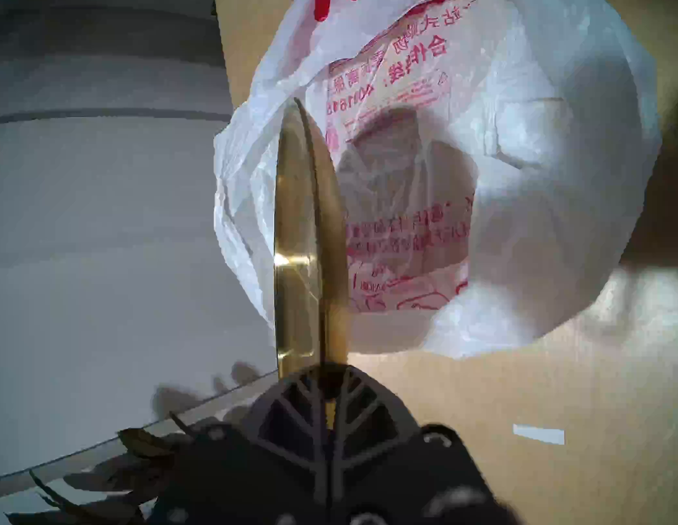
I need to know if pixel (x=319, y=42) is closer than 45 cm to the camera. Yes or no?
yes
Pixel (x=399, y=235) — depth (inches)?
12.0 in
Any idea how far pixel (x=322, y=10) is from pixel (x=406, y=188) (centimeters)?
18.8 cm
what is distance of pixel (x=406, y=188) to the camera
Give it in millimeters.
295 mm
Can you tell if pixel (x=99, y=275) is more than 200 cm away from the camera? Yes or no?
no
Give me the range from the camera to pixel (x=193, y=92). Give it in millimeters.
1647 mm
